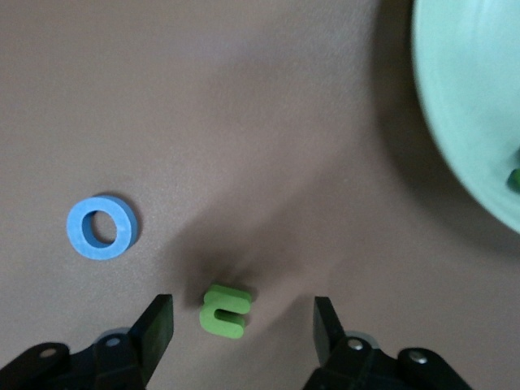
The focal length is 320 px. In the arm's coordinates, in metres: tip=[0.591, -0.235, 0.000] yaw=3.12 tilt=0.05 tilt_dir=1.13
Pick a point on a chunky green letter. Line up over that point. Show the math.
Chunky green letter: pixel (225, 309)
Spot straight below the gripper: (242, 317)
Gap right in the picture ≈ -0.008 m
Gap up in the picture ≈ 0.007 m
Picture right, in the arm's axes = (cos(yaw), sin(yaw)) = (cos(3.12), sin(3.12)) = (-1.000, 0.022)
Picture up, in the arm's axes = (-sin(yaw), cos(yaw)) = (-0.022, -1.000)
Move = gap right × picture right + gap up × picture up = -0.008 × (-1.000, 0.022) + 0.007 × (-0.022, -1.000) = (0.008, -0.007) m
Target = tip + move = (0.591, -0.235) + (0.008, -0.007) = (0.599, -0.242) m
Length of the move = √(0.008² + (-0.007)²) = 0.011 m
Lined up already (within 0.02 m)? 0.011 < 0.02, so yes
